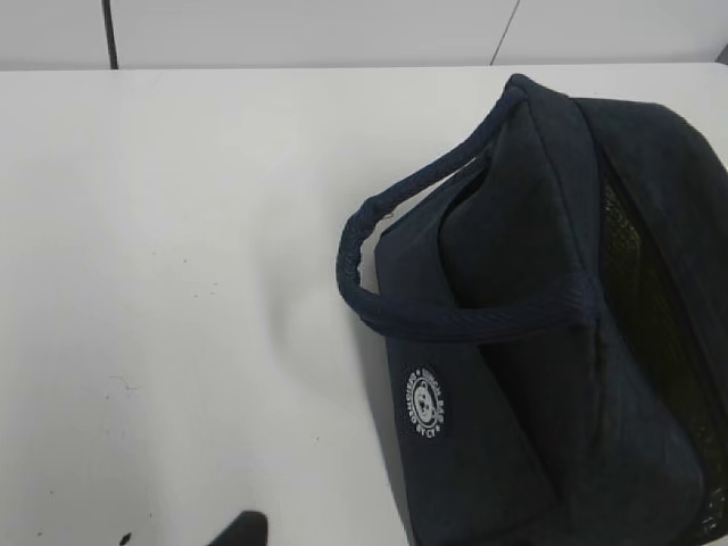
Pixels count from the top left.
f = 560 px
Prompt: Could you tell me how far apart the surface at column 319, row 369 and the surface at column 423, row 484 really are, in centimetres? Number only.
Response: 9.5

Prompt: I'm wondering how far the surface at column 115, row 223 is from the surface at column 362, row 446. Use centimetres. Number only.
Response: 21.0

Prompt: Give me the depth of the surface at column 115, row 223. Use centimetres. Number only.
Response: 36.3

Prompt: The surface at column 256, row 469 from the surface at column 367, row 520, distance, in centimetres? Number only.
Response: 6.7

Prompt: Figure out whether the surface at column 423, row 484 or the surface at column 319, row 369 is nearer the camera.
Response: surface at column 423, row 484

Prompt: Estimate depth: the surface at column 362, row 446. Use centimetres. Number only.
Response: 32.5

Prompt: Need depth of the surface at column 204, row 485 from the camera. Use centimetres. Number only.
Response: 29.9

